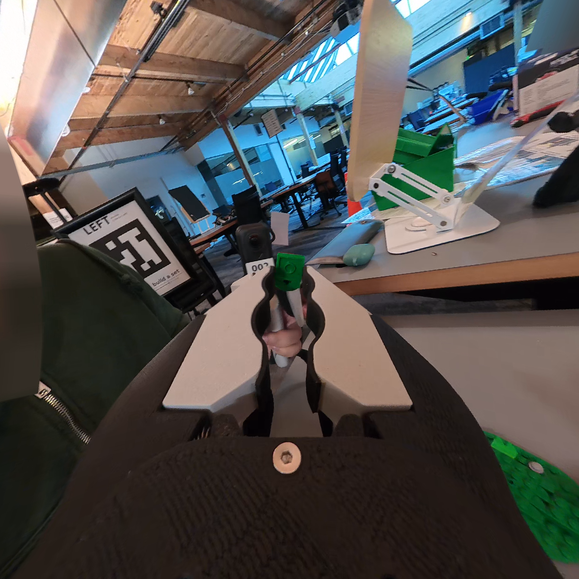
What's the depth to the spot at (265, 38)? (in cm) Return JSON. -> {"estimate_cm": 484.6}
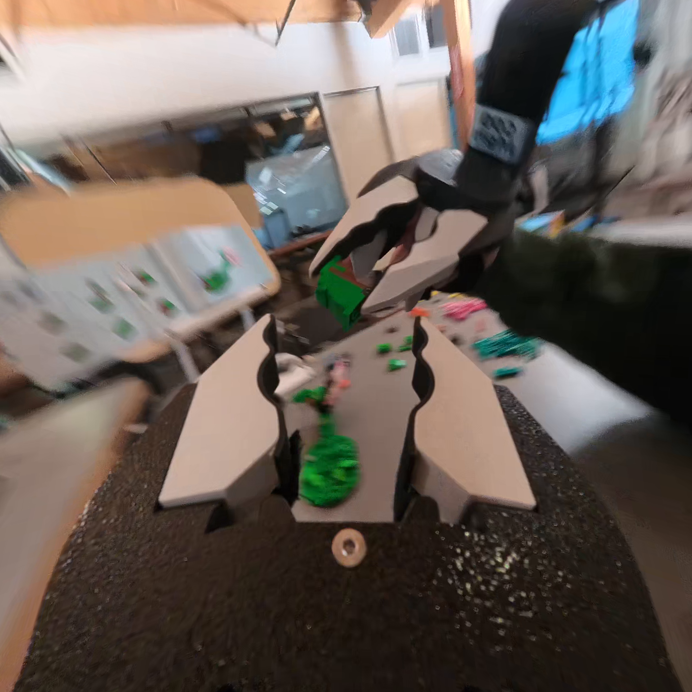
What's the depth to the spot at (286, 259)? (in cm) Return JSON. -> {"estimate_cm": 185.7}
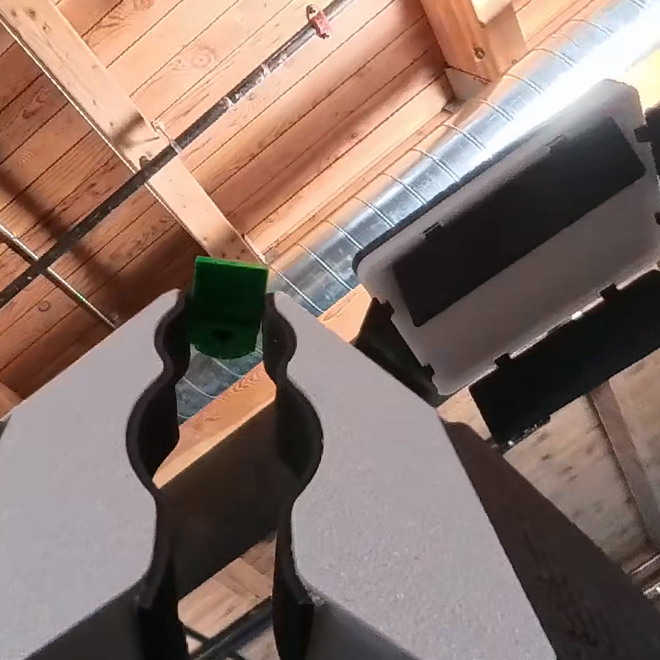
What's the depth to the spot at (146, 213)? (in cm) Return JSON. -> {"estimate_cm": 263.7}
